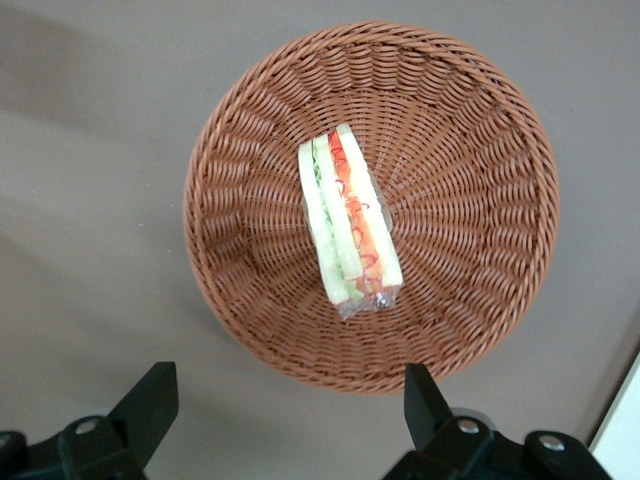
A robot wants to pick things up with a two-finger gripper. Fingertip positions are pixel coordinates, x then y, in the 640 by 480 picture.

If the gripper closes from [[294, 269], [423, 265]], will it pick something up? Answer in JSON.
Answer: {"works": true}

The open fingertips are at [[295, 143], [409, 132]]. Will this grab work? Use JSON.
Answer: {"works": false, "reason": "slips"}

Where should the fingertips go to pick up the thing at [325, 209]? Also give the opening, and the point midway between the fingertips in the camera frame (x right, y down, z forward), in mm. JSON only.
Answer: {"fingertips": [[293, 246], [403, 209]], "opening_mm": 79, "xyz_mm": [17, -12, 266]}

